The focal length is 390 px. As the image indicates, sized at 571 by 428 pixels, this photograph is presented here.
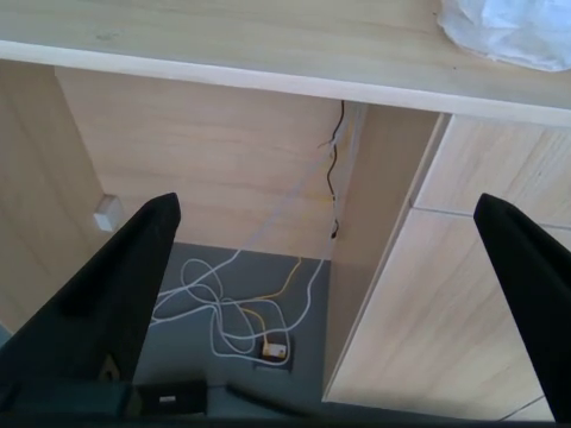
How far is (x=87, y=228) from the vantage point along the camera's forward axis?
117.7cm

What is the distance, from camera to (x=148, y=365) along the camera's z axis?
1150 mm

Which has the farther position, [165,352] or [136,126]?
[165,352]

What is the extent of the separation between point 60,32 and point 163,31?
9.4 centimetres

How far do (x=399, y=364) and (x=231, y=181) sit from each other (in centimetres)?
64.9

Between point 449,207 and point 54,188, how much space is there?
93.6 cm

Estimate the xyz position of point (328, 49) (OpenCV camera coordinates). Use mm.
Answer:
(44, -162, 397)

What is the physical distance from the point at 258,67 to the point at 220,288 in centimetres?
101.3

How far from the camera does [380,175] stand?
2.171 feet

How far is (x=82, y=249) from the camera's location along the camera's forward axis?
117.2 centimetres

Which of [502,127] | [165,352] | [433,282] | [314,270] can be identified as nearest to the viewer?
[502,127]

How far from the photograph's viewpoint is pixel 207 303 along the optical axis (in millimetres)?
1258

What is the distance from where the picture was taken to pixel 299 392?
1.111 metres

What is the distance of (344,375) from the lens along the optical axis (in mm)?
881

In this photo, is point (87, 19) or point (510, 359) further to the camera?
point (510, 359)

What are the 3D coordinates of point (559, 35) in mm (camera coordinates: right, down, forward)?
(227, -148, 325)

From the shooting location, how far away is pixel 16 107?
0.856 m

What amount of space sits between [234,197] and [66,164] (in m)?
0.441

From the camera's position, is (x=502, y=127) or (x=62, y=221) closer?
(x=502, y=127)

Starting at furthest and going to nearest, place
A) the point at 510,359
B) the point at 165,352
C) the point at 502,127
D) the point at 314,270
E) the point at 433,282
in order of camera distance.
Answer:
the point at 314,270 → the point at 165,352 → the point at 510,359 → the point at 433,282 → the point at 502,127

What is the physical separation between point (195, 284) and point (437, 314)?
850mm

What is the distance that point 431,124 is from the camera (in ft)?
1.393

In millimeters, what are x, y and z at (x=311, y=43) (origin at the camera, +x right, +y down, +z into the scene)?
(26, -170, 403)
